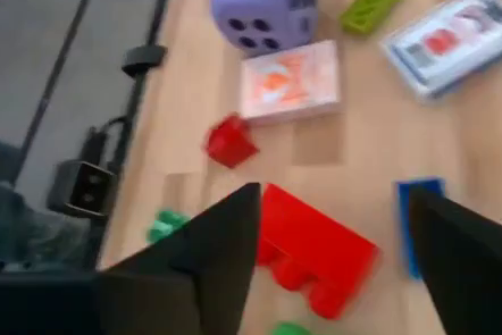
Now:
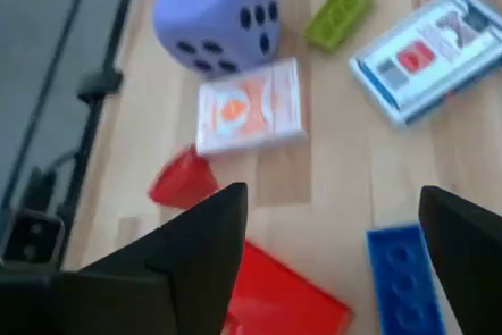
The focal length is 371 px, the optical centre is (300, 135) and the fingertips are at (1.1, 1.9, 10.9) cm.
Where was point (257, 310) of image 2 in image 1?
[296, 246]
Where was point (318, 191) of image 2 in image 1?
[351, 154]
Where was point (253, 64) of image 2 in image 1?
[294, 43]
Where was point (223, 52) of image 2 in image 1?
[269, 31]
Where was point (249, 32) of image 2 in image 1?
[294, 14]
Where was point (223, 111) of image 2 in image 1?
[266, 83]
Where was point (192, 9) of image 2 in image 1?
out of view
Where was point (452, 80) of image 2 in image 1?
[473, 62]
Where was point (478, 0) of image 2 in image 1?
out of view
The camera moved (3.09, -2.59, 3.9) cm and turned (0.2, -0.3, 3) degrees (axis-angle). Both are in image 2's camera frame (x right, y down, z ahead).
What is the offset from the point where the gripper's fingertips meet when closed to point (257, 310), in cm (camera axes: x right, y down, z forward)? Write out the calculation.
Match in image 1: (296, 246)
Lens distortion: small
With the camera's turn undone = (296, 246) rotated by (-0.2, 0.3, -3) degrees = (304, 247)
Disparity in y = 247 - 310 = -63 px
Pixels from centre = 247 - 135 = 112 px
Depth = (focal length × move down - pixels from centre × move ahead) / disparity = (371 × (-2.59) - 112 × 3.9) / (-63) = (-960.89 - 436.8) / (-63) = -1397.69 / (-63) = 22.2 cm
Right of the camera = (x - centre x) × depth / focal length = (257 - 300) × 22.2 / 371 = -2.6 cm
Down from the camera = (y - centre y) × depth / focal length = (310 - 135) × 22.2 / 371 = 10.5 cm
From the fingertips = (right, down, depth) - fingertips = (-2.6, 10.5, 22.2) - (1.1, 1.9, 10.9) = (-3.7, 8.6, 11.3) cm
Between the fingers? no
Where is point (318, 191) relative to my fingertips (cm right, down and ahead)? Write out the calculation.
Match in image 1: (351, 154)
Lens distortion: small
With the camera's turn undone = (351, 154) rotated by (-0.2, 0.3, -3) degrees = (354, 153)
Disparity in y = 153 - 191 = -38 px
Pixels from centre = 153 - 135 = 18 px
Depth = (focal length × move down - pixels from centre × move ahead) / disparity = (371 × (-2.59) - 18 × 3.9) / (-38) = (-960.89 - 70.2) / (-38) = -1031.09 / (-38) = 27.1 cm
Right of the camera = (x - centre x) × depth / focal length = (318 - 300) × 27.1 / 371 = 1.3 cm
Down from the camera = (y - centre y) × depth / focal length = (191 - 135) × 27.1 / 371 = 4.1 cm
From the fingertips = (right, down, depth) - fingertips = (1.3, 4.1, 27.1) - (1.1, 1.9, 10.9) = (0.2, 2.2, 16.2) cm
Between the fingers? no
